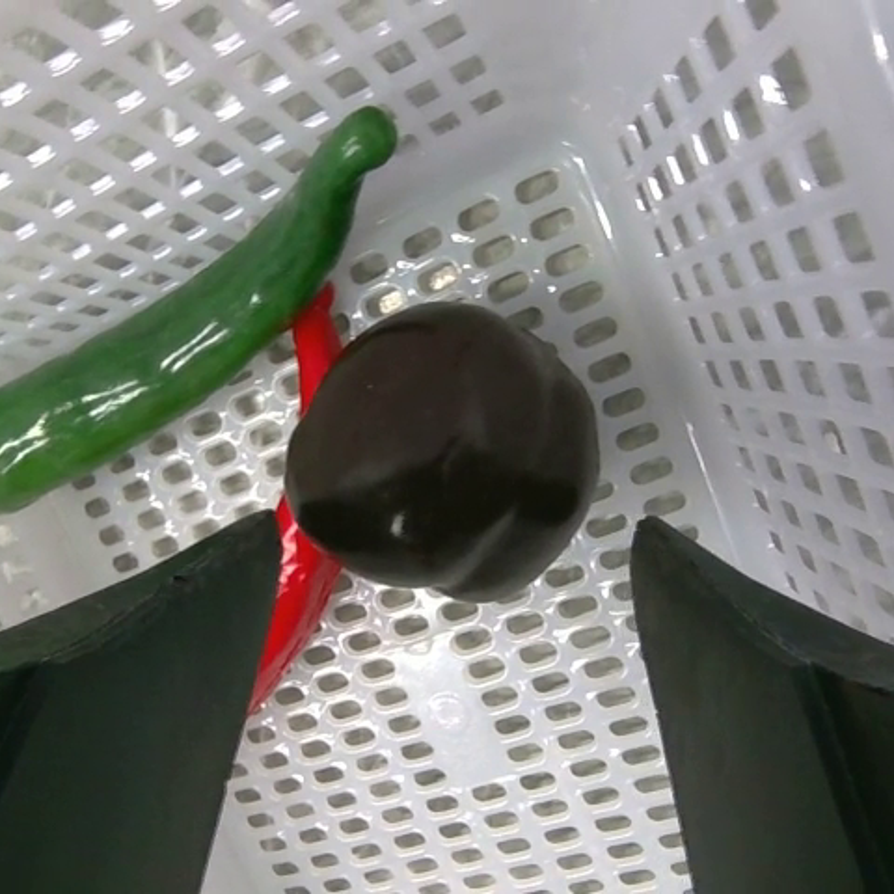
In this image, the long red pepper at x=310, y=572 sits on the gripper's left.
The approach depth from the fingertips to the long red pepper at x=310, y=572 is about 1.3 centimetres.
